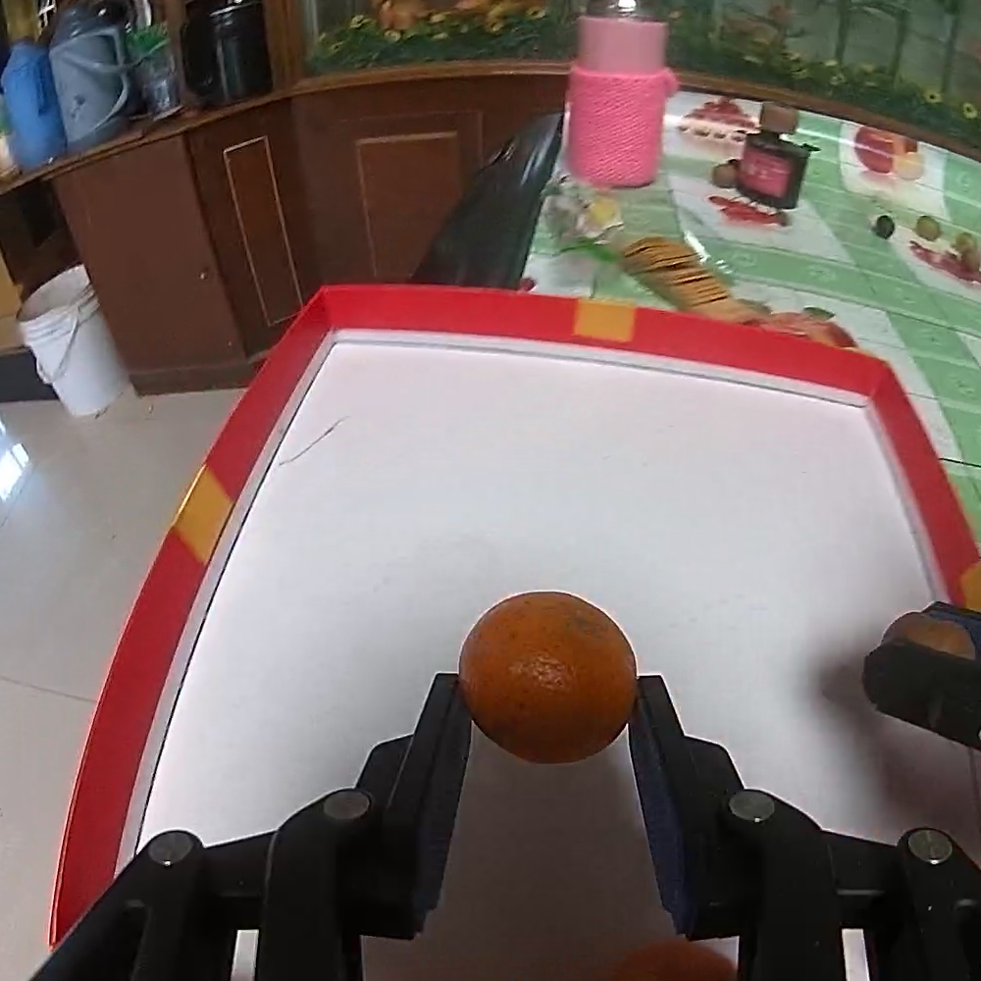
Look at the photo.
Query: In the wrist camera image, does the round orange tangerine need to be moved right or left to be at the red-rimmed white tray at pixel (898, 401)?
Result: Right
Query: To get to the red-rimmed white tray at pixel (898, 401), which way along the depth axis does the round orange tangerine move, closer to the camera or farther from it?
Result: Farther
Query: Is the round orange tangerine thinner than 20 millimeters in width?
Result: No
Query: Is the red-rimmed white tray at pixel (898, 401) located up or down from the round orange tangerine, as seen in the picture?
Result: Up
